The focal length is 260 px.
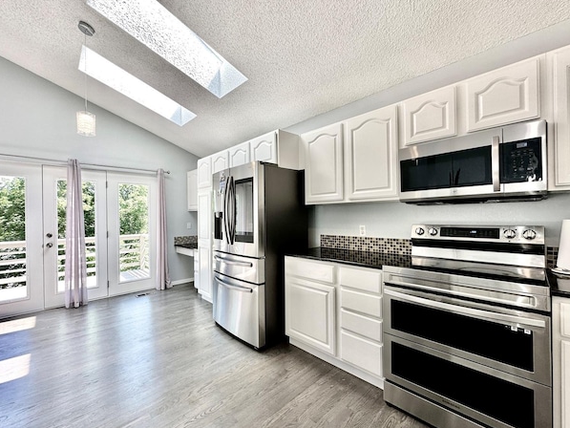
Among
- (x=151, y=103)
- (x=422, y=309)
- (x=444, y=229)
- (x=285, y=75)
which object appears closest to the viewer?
(x=422, y=309)

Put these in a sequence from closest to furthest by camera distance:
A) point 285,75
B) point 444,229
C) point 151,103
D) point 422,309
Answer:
1. point 422,309
2. point 444,229
3. point 285,75
4. point 151,103

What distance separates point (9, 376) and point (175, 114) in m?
3.59

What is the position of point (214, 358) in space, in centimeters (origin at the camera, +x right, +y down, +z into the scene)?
(-67, 137, 240)

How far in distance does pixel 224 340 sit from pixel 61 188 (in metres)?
3.47

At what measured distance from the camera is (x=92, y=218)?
4.11 m

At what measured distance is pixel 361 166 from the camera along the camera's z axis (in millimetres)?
2289

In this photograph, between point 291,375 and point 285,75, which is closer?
point 291,375

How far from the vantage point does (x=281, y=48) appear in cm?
227

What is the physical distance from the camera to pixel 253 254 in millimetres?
2562

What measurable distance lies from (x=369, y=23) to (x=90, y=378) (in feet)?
11.7

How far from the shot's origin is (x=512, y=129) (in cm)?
156

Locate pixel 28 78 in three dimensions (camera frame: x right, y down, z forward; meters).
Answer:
(-3.65, -1.92, 3.58)

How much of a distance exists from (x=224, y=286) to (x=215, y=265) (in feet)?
1.11

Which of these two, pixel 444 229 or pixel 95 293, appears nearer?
pixel 444 229

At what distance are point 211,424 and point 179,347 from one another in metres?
1.14

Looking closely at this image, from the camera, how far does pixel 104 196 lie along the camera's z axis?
422cm

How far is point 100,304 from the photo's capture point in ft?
12.8

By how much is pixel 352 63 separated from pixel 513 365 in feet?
7.84

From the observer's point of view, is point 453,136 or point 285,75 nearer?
point 453,136

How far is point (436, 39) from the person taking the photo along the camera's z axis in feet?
6.34

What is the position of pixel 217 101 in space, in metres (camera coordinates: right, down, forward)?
(-0.87, -1.43, 3.27)

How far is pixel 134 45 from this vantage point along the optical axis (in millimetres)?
2607
